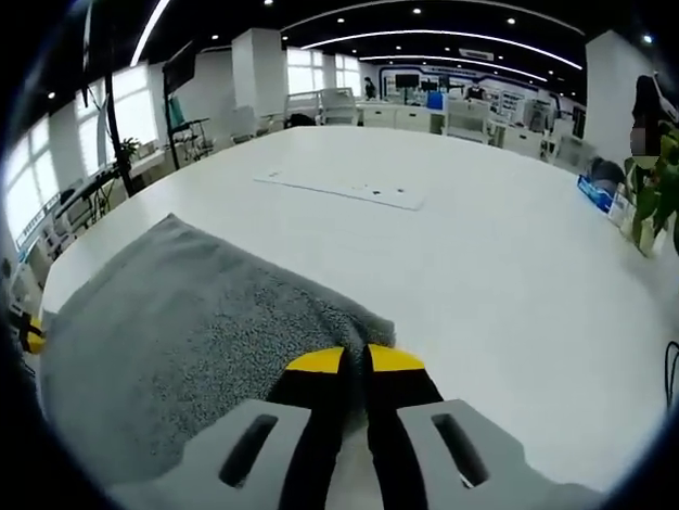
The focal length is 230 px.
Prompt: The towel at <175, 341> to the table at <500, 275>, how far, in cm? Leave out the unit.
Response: 26.7

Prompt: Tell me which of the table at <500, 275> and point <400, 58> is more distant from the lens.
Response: point <400, 58>

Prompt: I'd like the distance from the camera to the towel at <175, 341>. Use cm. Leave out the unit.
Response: 11.9

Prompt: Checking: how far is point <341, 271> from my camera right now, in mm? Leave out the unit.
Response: 192

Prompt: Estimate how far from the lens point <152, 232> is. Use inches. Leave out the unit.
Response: 9.5

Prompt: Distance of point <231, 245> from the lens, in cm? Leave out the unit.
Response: 20.3

